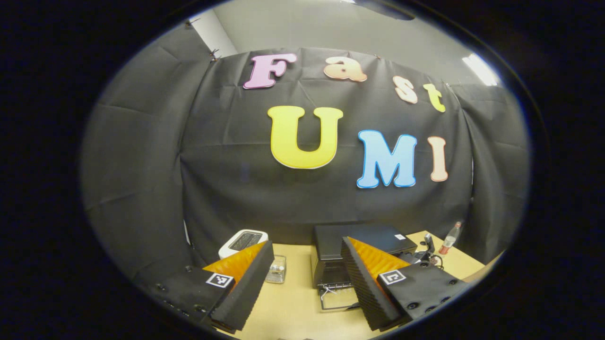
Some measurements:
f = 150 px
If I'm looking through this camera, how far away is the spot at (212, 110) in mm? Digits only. 638
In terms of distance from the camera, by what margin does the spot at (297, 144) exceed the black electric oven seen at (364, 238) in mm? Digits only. 223
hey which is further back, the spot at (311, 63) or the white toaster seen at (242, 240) spot at (311, 63)
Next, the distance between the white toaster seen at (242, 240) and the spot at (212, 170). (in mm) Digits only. 421
